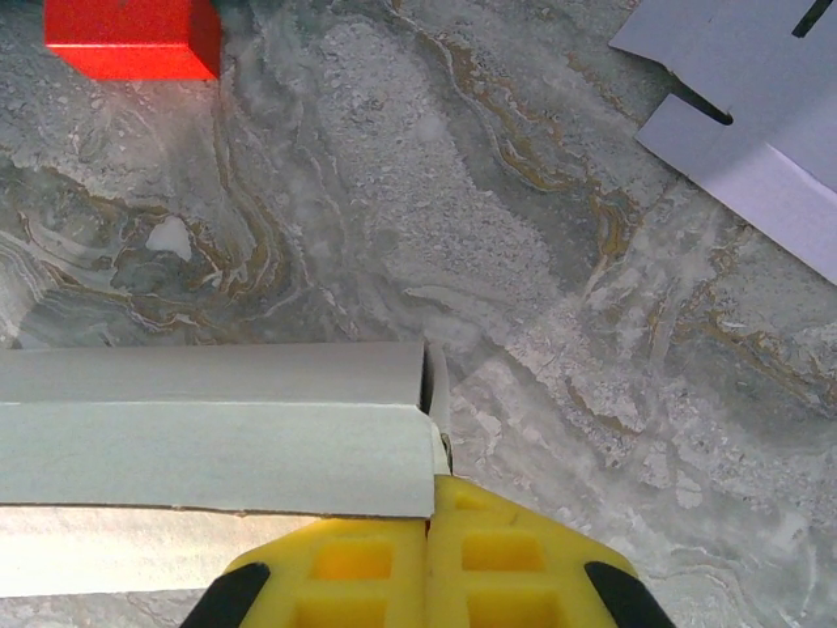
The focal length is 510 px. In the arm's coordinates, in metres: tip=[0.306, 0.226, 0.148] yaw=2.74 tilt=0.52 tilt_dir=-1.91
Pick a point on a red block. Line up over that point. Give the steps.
Red block: pixel (114, 39)
Going straight down, the gripper lands at: (435, 416)
Gap right in the image ≈ -0.124 m
Gap up in the image ≈ 0.156 m
Image right, in the arm's axes = (cos(yaw), sin(yaw)) = (cos(2.74), sin(2.74)) = (-0.920, 0.391)
Image up, in the arm's axes = (-sin(yaw), cos(yaw)) = (-0.391, -0.920)
Move = gap right * image right + gap up * image up = -0.124 * (-0.920, 0.391) + 0.156 * (-0.391, -0.920) = (0.053, -0.192) m
Target = tip + move = (0.306, 0.226) + (0.053, -0.192) = (0.359, 0.034) m
Length of the move = sqrt(0.053^2 + (-0.192)^2) = 0.199 m
Already lined up (within 0.02 m)? 0.199 >= 0.02, so no
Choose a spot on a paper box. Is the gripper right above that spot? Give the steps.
Paper box: pixel (756, 58)
Going straight down, the gripper lands at: (435, 416)
Gap right in the image ≈ 0.138 m
Gap up in the image ≈ 0.148 m
Image right, in the arm's axes = (cos(yaw), sin(yaw)) = (cos(2.74), sin(2.74)) = (-0.920, 0.391)
Image up, in the arm's axes = (-sin(yaw), cos(yaw)) = (-0.391, -0.920)
Move = gap right * image right + gap up * image up = 0.138 * (-0.920, 0.391) + 0.148 * (-0.391, -0.920) = (-0.185, -0.082) m
Target = tip + move = (0.306, 0.226) + (-0.185, -0.082) = (0.121, 0.144) m
Length of the move = sqrt((-0.185)^2 + (-0.082)^2) = 0.202 m
Lined up (within 0.02 m)? 0.202 >= 0.02, so no
